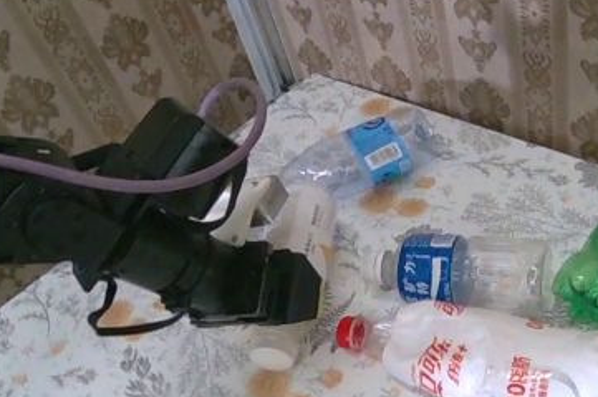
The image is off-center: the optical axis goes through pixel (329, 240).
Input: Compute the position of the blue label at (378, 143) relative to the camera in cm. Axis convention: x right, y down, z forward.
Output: (5.2, -10.4, 69.1)
